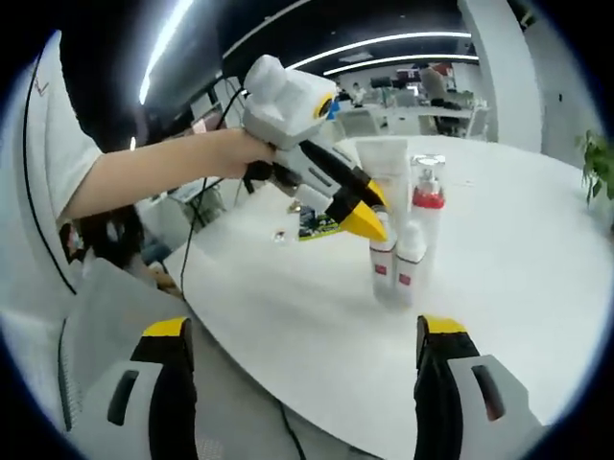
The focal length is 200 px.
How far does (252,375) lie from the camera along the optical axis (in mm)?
203

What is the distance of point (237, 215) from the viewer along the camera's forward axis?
24.97 inches

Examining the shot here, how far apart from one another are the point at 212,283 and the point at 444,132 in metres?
3.01

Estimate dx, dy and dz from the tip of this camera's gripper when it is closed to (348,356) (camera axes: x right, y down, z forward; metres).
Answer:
(0.040, 0.090, 0.069)

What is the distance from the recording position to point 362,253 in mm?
333

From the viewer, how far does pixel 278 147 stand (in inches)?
6.63

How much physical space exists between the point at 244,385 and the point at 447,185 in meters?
0.60

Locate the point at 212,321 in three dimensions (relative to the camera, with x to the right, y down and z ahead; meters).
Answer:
(-0.155, 0.154, 0.295)

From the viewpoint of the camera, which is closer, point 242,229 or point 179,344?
point 179,344

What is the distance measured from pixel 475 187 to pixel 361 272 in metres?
0.40

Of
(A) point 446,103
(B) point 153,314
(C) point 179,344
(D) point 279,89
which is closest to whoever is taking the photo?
(C) point 179,344

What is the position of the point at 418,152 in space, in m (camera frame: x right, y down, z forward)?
(0.449, -0.305, 0.663)

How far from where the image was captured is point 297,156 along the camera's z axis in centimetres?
17.7

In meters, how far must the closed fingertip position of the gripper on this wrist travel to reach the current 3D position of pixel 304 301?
0.17

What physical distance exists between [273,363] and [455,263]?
0.29m

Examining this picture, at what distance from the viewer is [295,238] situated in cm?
43.0

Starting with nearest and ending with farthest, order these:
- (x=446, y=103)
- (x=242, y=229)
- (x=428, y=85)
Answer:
(x=242, y=229) → (x=446, y=103) → (x=428, y=85)

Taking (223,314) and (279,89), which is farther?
(223,314)

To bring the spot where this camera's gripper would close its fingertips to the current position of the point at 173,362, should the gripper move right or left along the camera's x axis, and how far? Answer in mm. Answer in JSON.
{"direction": "left", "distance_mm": 65}

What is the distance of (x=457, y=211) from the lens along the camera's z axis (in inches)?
13.17

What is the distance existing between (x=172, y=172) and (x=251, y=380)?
279mm

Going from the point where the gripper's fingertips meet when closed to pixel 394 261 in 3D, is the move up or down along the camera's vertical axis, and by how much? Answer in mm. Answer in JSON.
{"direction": "up", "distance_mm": 22}

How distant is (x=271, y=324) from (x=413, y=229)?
22.3cm

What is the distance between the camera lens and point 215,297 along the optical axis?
34.4 centimetres

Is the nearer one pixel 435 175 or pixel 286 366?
pixel 435 175

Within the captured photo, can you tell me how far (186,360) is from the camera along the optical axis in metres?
0.07

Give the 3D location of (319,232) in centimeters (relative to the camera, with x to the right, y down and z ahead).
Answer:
(3.3, 0.3, 41.8)
